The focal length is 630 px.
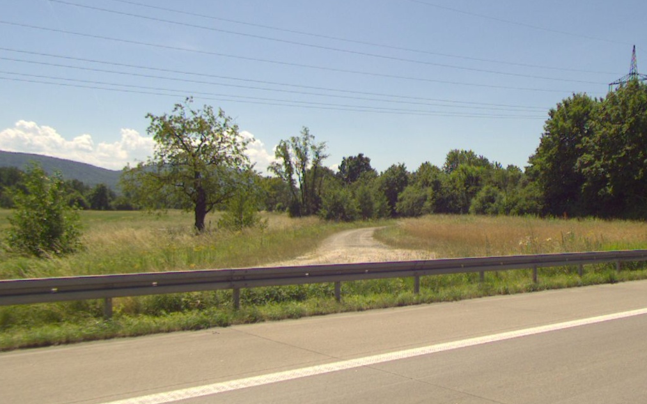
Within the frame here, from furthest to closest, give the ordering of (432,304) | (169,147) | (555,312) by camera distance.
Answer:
(169,147) → (432,304) → (555,312)

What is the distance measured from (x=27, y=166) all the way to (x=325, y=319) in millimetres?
13790

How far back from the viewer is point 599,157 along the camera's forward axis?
69334mm

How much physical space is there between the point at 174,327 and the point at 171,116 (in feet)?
116

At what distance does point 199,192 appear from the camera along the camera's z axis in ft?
143

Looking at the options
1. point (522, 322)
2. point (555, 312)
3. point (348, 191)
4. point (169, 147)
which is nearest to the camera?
point (522, 322)

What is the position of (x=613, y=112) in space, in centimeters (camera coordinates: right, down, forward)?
(3330, -988, 7090)

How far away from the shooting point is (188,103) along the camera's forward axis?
42775 millimetres

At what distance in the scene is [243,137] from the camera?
46.0 m

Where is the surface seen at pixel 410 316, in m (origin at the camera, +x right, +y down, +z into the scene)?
(1.36, 1.72, 9.84)

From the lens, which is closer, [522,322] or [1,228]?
[522,322]

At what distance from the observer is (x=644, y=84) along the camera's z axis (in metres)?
70.2

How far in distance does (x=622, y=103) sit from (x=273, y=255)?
2312 inches

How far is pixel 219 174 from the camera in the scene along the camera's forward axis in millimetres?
44971

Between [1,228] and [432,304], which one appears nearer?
[432,304]

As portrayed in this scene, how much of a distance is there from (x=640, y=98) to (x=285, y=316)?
69.4 m

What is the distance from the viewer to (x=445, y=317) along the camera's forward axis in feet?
31.5

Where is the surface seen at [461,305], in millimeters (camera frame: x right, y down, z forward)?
(2393, 1732, 10759)

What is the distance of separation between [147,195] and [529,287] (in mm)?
37192

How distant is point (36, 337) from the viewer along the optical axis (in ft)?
25.7

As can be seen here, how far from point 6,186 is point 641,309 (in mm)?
17502

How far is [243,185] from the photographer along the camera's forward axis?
147 ft

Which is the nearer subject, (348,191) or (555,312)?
(555,312)
